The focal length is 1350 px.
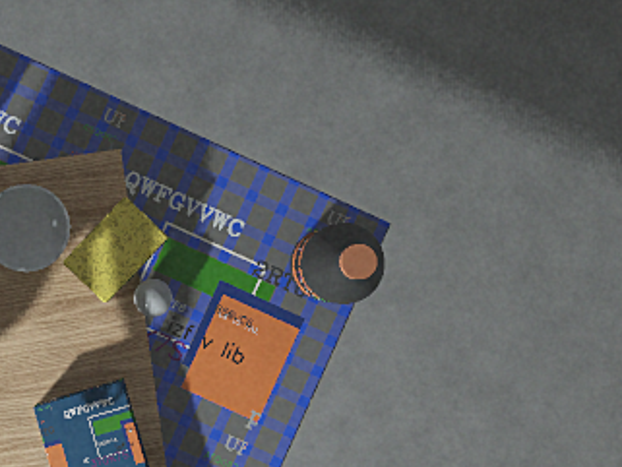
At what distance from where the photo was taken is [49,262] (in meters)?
1.381

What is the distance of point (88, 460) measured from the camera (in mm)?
1375

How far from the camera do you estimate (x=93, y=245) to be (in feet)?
4.535

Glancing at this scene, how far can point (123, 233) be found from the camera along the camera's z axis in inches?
54.54

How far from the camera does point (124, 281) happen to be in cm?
138.5

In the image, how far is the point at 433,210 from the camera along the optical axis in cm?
231.6

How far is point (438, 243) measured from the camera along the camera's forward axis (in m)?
2.315

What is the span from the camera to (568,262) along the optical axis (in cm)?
233.3
